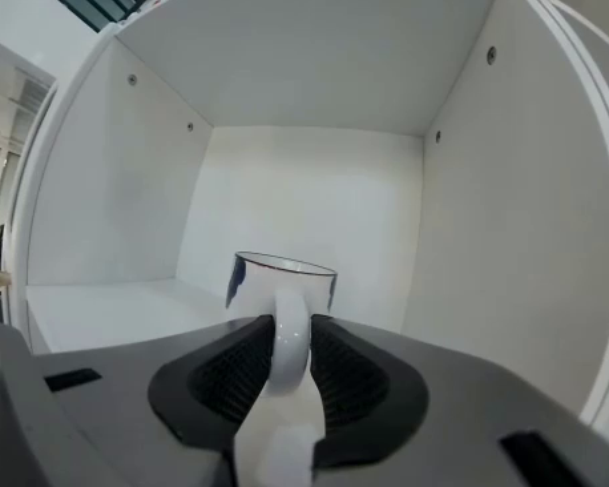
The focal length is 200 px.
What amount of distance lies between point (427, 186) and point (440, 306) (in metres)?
0.161

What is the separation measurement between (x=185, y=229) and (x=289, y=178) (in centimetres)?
21.4

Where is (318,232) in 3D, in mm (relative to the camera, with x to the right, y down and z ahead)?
(21, -16, 295)

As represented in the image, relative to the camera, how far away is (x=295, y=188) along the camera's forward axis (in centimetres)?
30.2

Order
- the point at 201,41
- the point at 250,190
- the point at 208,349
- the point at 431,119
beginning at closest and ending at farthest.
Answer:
the point at 208,349, the point at 201,41, the point at 431,119, the point at 250,190

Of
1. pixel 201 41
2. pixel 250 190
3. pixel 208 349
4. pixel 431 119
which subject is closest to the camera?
pixel 208 349

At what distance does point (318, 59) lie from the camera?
16.2 cm

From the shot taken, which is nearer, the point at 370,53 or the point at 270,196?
the point at 370,53

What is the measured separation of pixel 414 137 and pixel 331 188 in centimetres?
15.7

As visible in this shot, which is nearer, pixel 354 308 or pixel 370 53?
pixel 370 53

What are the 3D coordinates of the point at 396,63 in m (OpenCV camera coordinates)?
(0.099, -0.180, 0.148)

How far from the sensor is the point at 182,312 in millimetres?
230

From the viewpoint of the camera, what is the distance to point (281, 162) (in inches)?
12.12

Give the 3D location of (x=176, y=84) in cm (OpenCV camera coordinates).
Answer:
(-19.2, -23.2, 20.9)

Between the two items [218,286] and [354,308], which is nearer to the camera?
[354,308]

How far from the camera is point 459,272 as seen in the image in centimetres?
15.4

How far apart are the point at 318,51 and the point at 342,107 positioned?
9.5cm

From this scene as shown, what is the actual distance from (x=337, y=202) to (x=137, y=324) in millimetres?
292

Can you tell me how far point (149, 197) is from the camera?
24.9cm

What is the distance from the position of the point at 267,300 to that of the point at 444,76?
270mm

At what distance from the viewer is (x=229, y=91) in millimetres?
227

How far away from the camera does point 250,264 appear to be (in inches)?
4.86

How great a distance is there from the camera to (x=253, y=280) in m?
0.122
